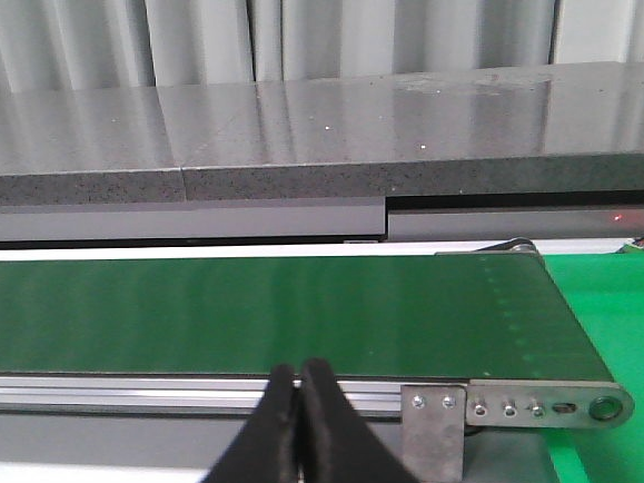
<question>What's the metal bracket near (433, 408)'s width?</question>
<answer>3.2 cm</answer>
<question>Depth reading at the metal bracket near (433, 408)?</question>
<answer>28.8 cm</answer>
